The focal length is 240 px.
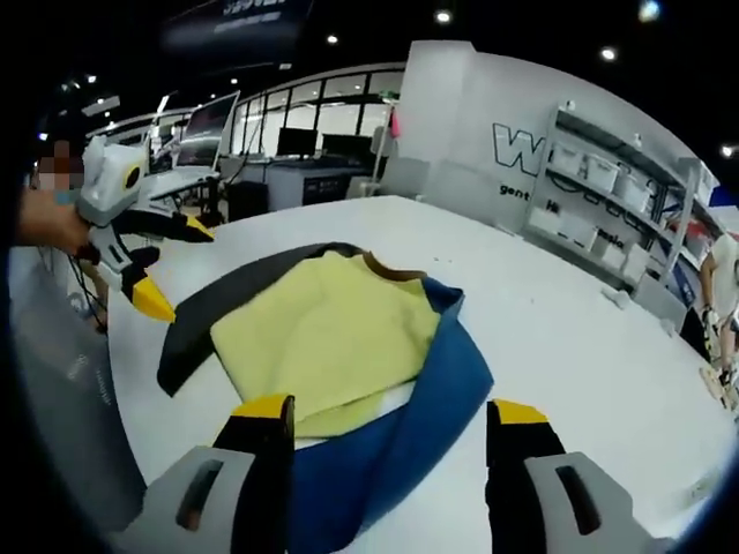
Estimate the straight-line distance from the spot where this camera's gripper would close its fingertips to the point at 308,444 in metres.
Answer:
0.10

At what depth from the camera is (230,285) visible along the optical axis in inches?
11.27

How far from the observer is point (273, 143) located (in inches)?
166.57

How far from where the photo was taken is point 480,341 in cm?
30.9

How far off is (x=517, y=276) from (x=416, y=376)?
1.437 ft

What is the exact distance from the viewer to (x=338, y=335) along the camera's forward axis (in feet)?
0.89

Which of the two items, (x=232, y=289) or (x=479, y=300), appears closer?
(x=232, y=289)

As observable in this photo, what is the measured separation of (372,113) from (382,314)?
12.492 feet

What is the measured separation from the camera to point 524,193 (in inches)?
83.04

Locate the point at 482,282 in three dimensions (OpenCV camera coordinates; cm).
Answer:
(19.9, -1.3, 46.7)

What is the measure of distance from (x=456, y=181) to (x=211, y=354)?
154.1 centimetres

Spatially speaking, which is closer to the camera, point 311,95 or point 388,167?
point 388,167

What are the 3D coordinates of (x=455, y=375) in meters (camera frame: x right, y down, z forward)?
(0.074, 0.090, 0.234)

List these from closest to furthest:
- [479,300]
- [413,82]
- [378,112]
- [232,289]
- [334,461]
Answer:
1. [334,461]
2. [232,289]
3. [479,300]
4. [413,82]
5. [378,112]

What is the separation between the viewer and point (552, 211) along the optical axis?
2.01m

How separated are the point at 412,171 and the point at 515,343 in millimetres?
2337

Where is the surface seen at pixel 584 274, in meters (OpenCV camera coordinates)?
(0.807, -0.059, 0.733)

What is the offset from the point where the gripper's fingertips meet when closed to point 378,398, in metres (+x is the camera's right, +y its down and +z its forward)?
(-0.016, 0.047, 0.084)

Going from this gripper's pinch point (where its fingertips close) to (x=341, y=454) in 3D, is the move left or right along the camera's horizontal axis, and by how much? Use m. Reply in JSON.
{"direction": "left", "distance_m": 0.044}

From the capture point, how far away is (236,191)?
2134mm

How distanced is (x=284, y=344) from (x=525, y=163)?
272.5cm

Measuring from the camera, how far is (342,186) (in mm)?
2320

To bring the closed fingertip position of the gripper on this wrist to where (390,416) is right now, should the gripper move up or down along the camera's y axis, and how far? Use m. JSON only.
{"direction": "down", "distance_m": 0.057}

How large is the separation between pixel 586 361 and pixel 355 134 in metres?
3.98

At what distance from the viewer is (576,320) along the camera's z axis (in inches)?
15.98

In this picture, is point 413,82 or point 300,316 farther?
point 413,82

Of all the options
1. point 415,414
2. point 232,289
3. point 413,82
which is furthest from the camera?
point 413,82
